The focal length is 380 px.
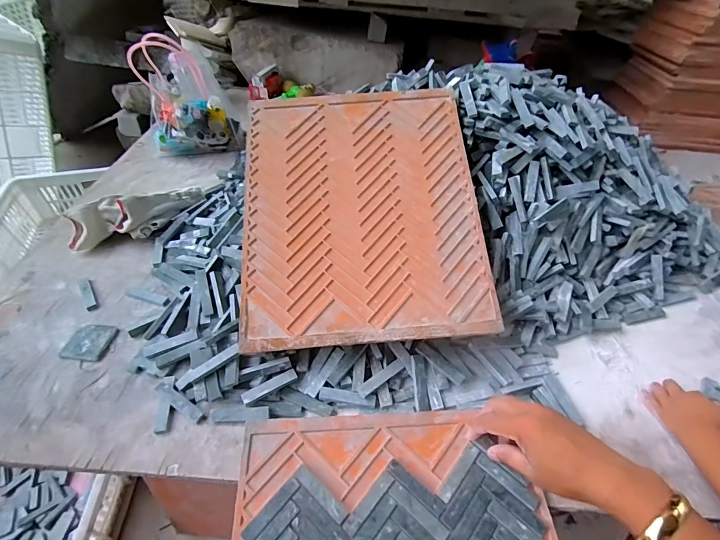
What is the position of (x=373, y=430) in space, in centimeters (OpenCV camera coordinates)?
(1.4, 17.4, 41.0)

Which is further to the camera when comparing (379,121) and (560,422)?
(379,121)

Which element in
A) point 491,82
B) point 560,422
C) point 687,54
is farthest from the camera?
point 687,54

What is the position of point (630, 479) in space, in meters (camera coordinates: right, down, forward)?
(0.210, 0.163, 0.294)

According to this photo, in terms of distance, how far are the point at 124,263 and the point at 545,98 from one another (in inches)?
26.06

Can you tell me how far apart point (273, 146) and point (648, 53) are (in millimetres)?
945

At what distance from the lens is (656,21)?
0.881 meters

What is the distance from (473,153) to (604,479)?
43.0cm

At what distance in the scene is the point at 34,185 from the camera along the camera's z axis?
941 mm

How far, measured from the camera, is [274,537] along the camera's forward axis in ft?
1.131

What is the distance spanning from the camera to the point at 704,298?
0.549 metres

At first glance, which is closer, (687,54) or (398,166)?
(398,166)

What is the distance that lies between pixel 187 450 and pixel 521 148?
1.819 feet

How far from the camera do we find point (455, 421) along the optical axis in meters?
0.414

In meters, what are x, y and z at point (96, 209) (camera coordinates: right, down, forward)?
(-0.391, -0.090, 0.561)

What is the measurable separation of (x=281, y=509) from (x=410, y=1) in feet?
3.307

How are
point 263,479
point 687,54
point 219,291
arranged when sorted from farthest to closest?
point 687,54, point 219,291, point 263,479

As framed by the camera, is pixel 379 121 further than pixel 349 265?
Yes

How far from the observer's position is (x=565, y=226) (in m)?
0.528

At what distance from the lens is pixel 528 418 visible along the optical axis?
34.3 cm

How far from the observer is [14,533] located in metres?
0.628

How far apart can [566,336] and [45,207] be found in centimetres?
121.3

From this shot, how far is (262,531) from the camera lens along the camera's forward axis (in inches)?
13.61
